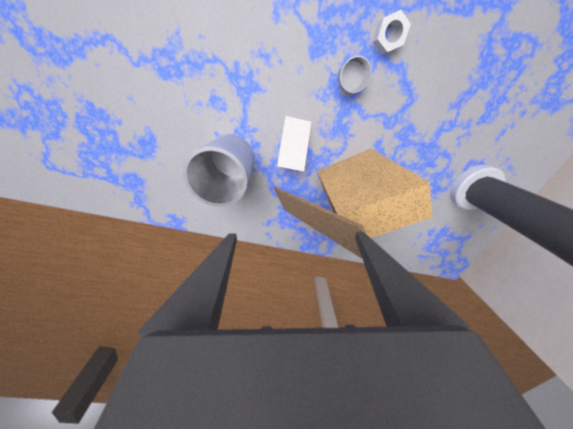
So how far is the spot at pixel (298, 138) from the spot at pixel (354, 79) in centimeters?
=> 12.1cm
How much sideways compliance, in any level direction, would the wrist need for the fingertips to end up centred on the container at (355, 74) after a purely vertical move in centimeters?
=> 15.3cm
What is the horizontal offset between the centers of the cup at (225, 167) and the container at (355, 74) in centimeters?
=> 23.4cm
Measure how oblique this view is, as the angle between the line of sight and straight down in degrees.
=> 30 degrees
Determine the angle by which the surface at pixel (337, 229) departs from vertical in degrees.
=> 27 degrees
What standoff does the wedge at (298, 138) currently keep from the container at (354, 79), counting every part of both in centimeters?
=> 6.6cm
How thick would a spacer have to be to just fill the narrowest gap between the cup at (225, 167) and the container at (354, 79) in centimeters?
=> 17.1cm
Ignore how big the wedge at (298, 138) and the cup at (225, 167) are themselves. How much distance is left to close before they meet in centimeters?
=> 4.2cm
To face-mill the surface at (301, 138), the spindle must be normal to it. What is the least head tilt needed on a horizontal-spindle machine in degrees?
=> 54 degrees
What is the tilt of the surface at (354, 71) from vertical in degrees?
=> 90 degrees
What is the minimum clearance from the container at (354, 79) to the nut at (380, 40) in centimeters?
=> 2.7cm
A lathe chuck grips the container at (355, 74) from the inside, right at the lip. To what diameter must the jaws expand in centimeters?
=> 4.2cm
